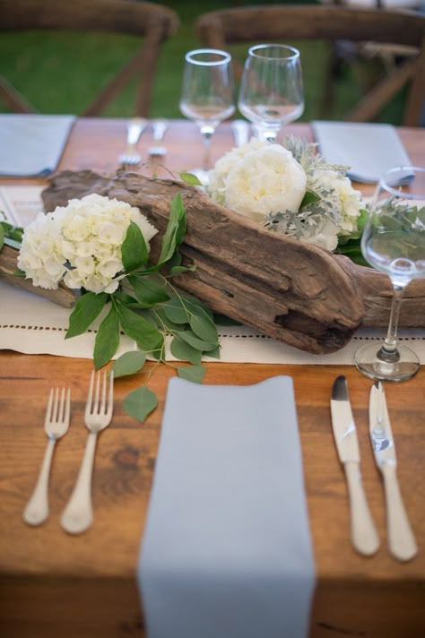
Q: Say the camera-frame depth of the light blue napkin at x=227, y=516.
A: ~108cm
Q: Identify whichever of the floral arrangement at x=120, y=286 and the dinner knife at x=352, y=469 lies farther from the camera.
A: the floral arrangement
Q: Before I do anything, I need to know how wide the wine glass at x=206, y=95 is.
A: ~8cm
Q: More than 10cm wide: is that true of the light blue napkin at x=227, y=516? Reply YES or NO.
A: YES
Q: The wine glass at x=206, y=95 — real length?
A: ~21cm
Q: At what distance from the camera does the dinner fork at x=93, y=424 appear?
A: ~121cm
